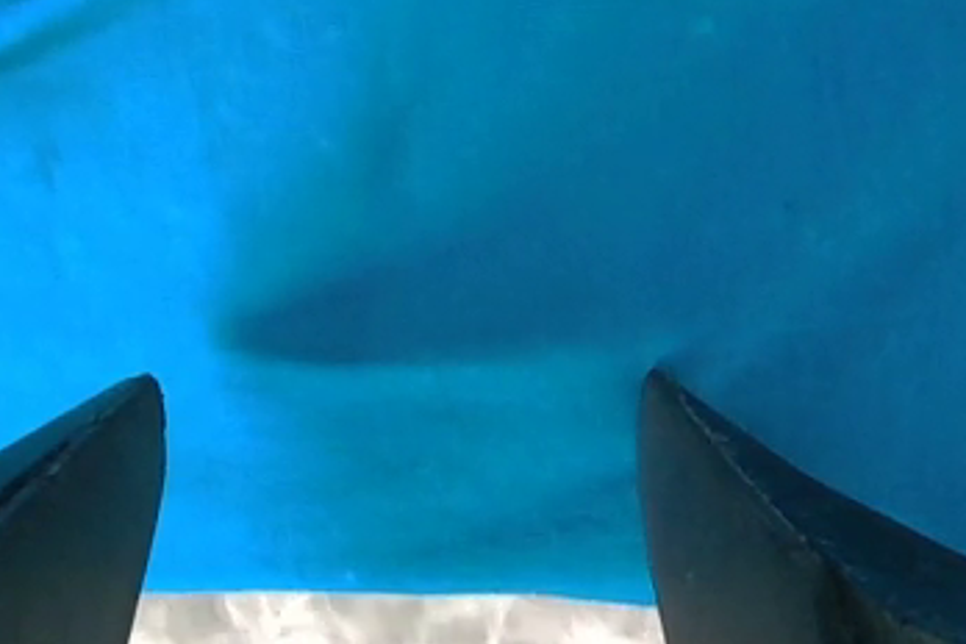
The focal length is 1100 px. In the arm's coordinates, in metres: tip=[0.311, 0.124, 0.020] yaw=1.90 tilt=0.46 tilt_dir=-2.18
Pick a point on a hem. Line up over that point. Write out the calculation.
Hem: pixel (414, 445)
Going straight down, the gripper lands at: (410, 383)
Gap right in the image ≈ 0.000 m
Gap up in the image ≈ -0.012 m
Image right, in the arm's axes = (cos(yaw), sin(yaw)) = (cos(1.90), sin(1.90)) = (-0.323, 0.946)
Image up, in the arm's axes = (-sin(yaw), cos(yaw)) = (-0.946, -0.323)
Move = gap right × image right + gap up × image up = 0.000 × (-0.323, 0.946) + (-0.012) × (-0.946, -0.323) = (0.011, 0.004) m
New position = tip + move = (0.311, 0.124) + (0.011, 0.004) = (0.322, 0.128) m
Length of the move = √(0.011² + 0.004²) = 0.012 m
Lined up before moving (within 0.02 m)? 0.012 < 0.02, so yes
